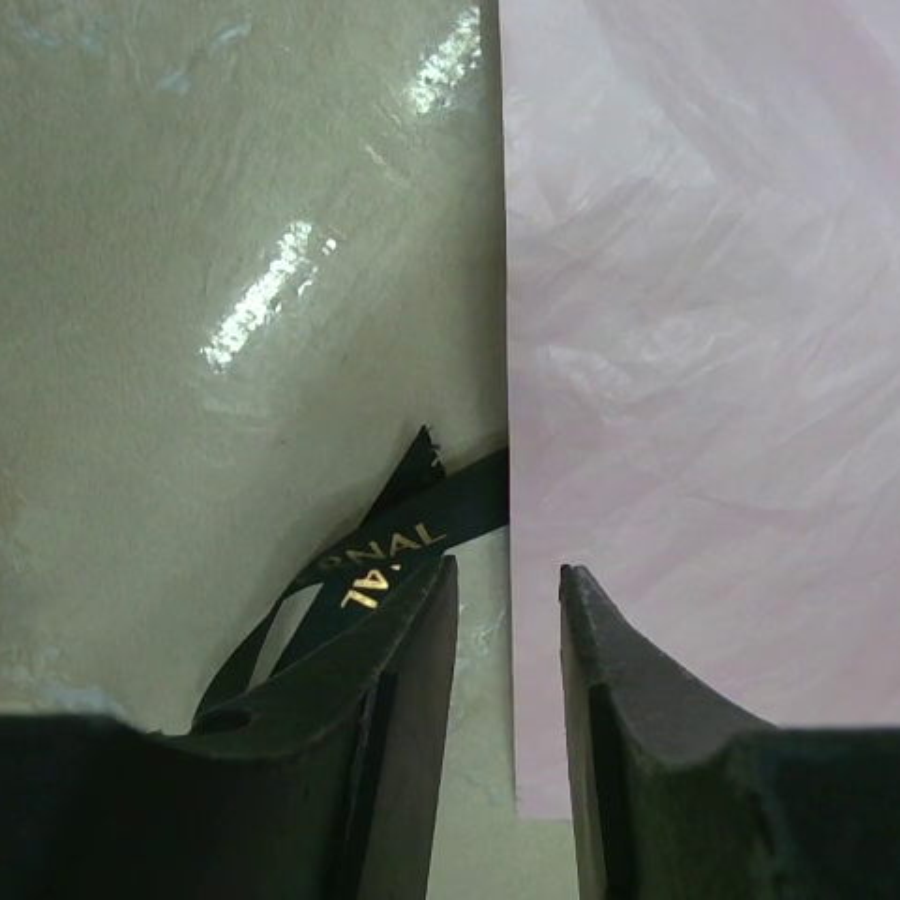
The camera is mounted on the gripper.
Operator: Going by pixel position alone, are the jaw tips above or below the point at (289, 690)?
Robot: The jaw tips appear above the point at (289, 690) in the shot.
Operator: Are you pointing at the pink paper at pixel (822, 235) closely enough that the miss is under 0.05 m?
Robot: No
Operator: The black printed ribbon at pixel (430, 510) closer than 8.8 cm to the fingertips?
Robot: Yes
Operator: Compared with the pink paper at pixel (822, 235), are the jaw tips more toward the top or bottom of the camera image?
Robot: The jaw tips are closer to the bottom edge than the pink paper at pixel (822, 235).
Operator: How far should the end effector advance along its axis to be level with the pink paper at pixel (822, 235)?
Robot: About 3 in, forward only.
